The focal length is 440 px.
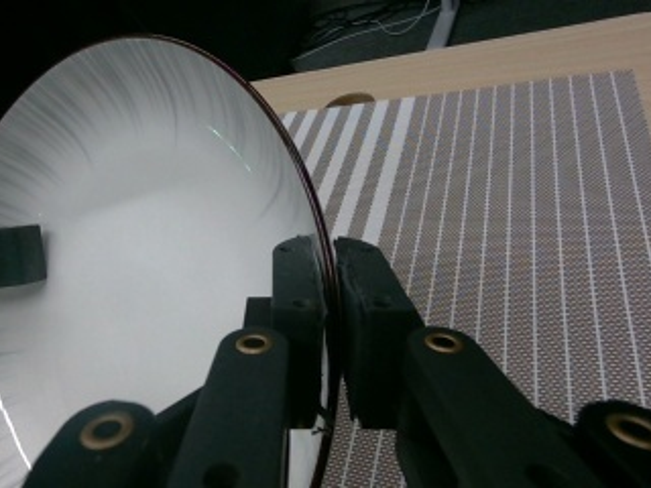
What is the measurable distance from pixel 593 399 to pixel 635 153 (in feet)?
0.540

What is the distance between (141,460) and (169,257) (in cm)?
11.7

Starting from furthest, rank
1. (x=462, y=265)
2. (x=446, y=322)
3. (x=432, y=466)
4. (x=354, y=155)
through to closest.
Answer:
(x=354, y=155) > (x=462, y=265) > (x=446, y=322) > (x=432, y=466)

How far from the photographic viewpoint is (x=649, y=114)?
30.3 centimetres

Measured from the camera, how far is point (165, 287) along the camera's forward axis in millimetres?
159

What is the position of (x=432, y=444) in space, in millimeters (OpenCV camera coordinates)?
(15, 29, 66)

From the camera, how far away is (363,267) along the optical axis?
91mm

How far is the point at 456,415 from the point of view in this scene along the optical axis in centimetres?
5.6

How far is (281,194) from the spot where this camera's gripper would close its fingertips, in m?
0.023

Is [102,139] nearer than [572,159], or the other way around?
[102,139]

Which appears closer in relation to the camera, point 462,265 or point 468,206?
point 462,265

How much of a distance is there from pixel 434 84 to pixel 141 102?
30.8 cm

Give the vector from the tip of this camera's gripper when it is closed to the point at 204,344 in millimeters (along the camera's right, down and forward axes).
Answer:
(-39, 27, 32)

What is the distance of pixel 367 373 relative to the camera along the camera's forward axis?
7.7 cm

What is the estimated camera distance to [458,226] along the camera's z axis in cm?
28.2

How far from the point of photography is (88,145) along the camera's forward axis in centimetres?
16.5

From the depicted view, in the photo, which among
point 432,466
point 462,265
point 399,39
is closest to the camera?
point 432,466

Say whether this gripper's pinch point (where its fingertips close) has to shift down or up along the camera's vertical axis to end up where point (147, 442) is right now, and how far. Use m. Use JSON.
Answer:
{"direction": "down", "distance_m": 0.017}

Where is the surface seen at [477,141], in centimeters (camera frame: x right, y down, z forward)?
(10.9, -7.4, 33.1)

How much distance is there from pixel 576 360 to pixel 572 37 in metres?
0.300

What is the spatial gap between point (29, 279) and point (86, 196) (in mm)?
40

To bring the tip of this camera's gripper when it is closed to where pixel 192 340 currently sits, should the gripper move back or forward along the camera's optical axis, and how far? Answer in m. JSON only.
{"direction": "forward", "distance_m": 0.037}

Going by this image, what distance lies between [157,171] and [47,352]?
9.0cm

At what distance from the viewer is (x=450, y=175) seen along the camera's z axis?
31.4 cm

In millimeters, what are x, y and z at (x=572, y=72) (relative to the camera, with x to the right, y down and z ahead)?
(187, -131, 355)

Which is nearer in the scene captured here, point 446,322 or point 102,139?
point 102,139

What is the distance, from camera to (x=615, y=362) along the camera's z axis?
0.207 meters
